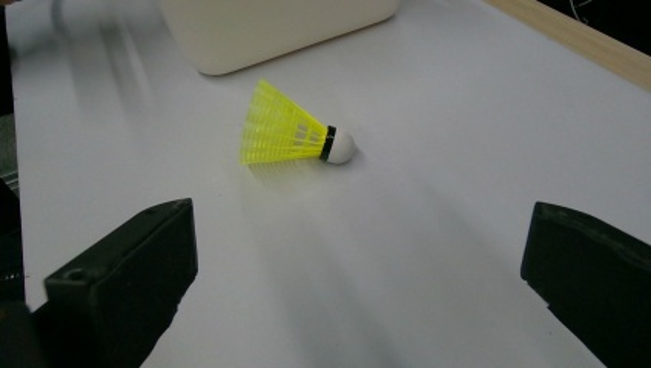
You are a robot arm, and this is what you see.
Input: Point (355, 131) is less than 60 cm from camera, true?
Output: yes
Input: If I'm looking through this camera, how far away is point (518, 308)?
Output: About 19.1 cm from the camera.
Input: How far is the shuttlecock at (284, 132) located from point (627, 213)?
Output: Roughly 23.9 cm.
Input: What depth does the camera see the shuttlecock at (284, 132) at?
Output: Around 23.2 cm.
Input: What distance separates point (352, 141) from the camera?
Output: Somewhere near 25.2 cm.
